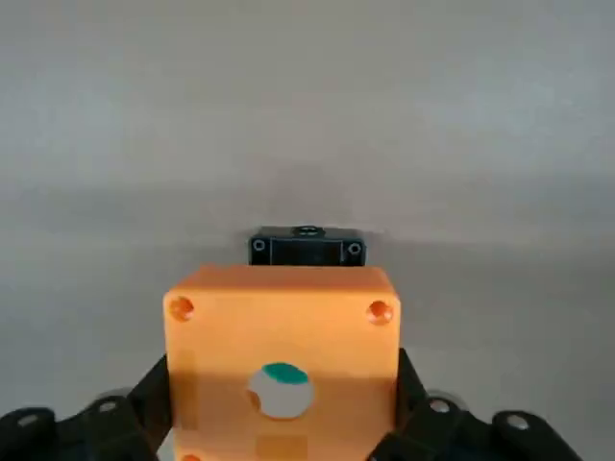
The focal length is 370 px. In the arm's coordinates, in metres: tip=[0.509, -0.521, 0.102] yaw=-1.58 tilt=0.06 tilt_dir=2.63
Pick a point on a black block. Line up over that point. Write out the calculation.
Black block: pixel (307, 247)
Spot straight below the gripper: (289, 356)
Error right in the image ~ 0.004 m
Error up in the image ~ 0.031 m
Image right, in the arm's axes = (cos(yaw), sin(yaw)) = (cos(-1.58), sin(-1.58)) = (-0.009, -1.000)
Image up, in the arm's axes = (-sin(yaw), cos(yaw)) = (1.000, -0.009)
Move = error right * image right + error up * image up = 0.004 * (-0.009, -1.000) + 0.031 * (1.000, -0.009) = (0.031, -0.004) m
New position = tip + move = (0.509, -0.521) + (0.031, -0.004) = (0.540, -0.525) m
Distance to move = sqrt(0.031**2 + (-0.004)**2) = 0.031 m
Lined up before the move (within 0.02 m)? 0.031 >= 0.02, so no
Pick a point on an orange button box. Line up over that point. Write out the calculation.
Orange button box: pixel (281, 361)
Spot straight below the gripper: (289, 356)
Error right in the image ~ 0.001 m
Error up in the image ~ 0.016 m
Image right, in the arm's axes = (cos(yaw), sin(yaw)) = (cos(-1.58), sin(-1.58)) = (-0.009, -1.000)
Image up, in the arm's axes = (-sin(yaw), cos(yaw)) = (1.000, -0.009)
Move = error right * image right + error up * image up = 0.001 * (-0.009, -1.000) + 0.016 * (1.000, -0.009) = (0.016, -0.001) m
New position = tip + move = (0.509, -0.521) + (0.016, -0.001) = (0.525, -0.522) m
Distance to move = sqrt(0.016**2 + (-0.001)**2) = 0.016 m
Lined up before the move (within 0.02 m)? 0.016 < 0.02, so yes
